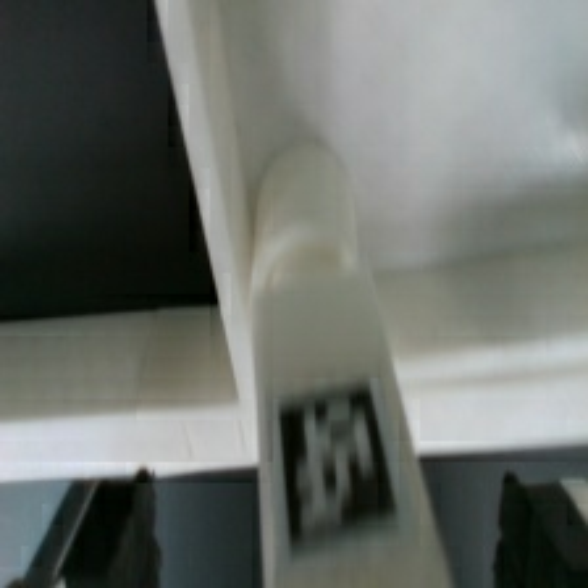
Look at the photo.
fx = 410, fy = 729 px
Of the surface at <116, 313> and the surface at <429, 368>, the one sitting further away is the surface at <116, 313>.
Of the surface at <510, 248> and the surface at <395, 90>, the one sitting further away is the surface at <510, 248>.
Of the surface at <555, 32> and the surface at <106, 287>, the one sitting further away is the surface at <106, 287>.
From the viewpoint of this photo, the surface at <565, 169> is 13.0 cm away.
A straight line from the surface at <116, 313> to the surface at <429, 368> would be 11.6 cm long.
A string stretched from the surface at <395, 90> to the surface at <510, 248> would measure 5.7 cm.
